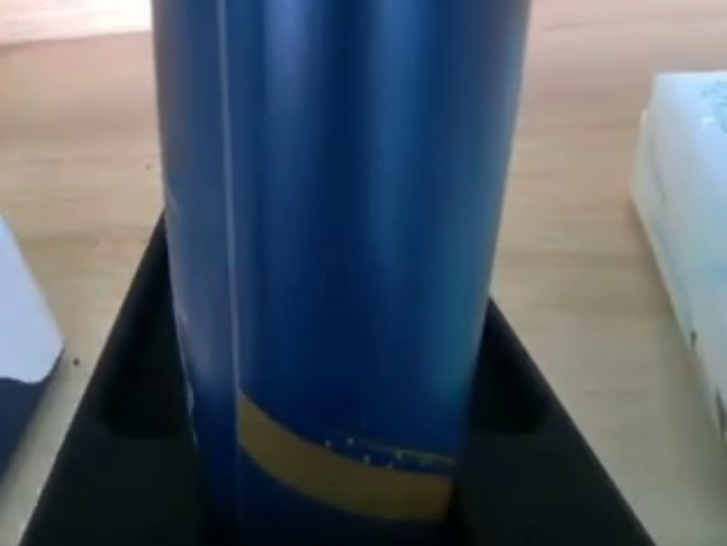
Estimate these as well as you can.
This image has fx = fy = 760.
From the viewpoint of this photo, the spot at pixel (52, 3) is 46.9 cm away.
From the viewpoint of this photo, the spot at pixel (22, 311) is 24.1 cm away.
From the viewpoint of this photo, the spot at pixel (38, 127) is 39.9 cm away.
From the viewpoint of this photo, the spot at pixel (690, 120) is 27.0 cm away.
